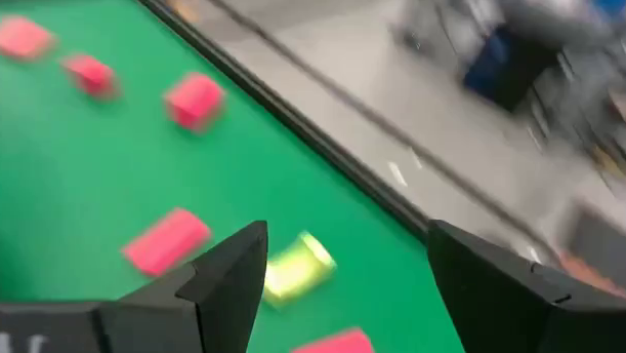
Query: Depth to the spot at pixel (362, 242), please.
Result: Around 0.33 m.
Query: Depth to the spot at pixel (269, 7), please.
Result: Around 2.37 m.
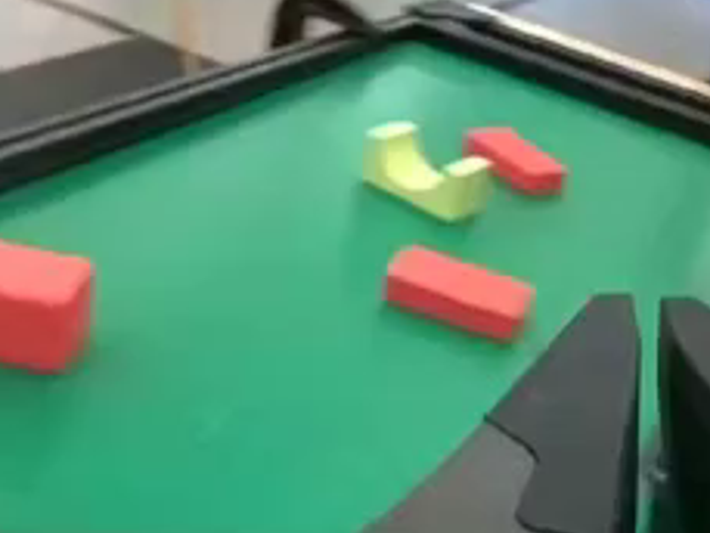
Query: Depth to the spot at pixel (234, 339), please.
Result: Around 0.42 m.
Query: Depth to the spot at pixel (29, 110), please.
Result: Around 2.75 m.
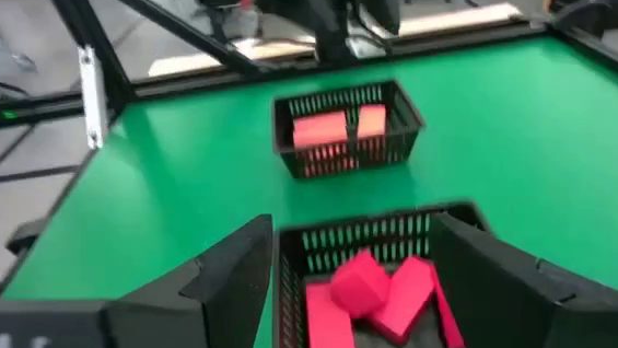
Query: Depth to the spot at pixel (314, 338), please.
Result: Around 0.23 m.
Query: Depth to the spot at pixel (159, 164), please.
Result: Around 0.44 m.
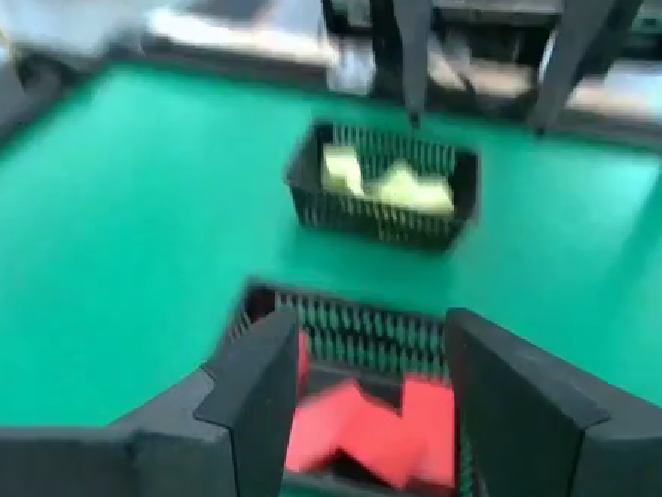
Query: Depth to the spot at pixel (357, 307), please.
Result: Around 0.30 m.
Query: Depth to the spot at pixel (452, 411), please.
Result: Around 0.29 m.
